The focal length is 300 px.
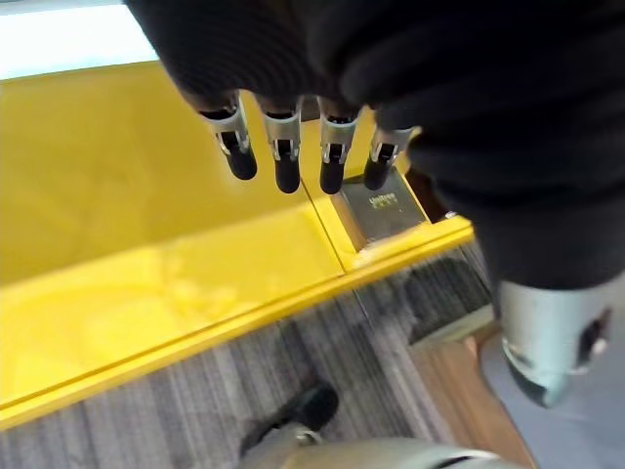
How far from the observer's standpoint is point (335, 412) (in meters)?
0.542

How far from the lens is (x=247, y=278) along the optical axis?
0.407 m

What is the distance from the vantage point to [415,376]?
1.919ft

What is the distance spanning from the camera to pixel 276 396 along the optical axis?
21.14 inches

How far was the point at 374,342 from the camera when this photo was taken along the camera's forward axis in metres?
0.598

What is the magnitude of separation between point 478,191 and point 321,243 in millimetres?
365

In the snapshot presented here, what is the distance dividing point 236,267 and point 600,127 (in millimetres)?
390

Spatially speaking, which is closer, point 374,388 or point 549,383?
point 549,383

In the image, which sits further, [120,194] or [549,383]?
[120,194]

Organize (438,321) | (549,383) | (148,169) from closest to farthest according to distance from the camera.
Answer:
(549,383) < (148,169) < (438,321)

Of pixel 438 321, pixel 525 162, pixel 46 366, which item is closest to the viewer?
pixel 525 162

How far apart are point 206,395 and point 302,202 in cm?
36.4

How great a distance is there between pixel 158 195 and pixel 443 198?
0.424 metres

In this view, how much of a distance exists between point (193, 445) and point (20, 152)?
48.9cm

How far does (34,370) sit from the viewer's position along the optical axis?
0.348 metres

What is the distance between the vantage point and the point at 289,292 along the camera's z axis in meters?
0.411

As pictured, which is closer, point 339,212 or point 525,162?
point 525,162

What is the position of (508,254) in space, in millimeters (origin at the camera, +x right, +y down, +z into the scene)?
(59, 1, 96)

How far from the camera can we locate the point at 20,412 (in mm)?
342

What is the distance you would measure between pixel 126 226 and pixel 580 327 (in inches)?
18.02

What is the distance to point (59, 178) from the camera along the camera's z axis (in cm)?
40.2

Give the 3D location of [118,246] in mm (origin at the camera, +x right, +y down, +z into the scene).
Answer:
(-257, -5, 391)

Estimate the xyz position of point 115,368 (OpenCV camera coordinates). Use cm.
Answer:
(-24.7, 14.3, 36.9)
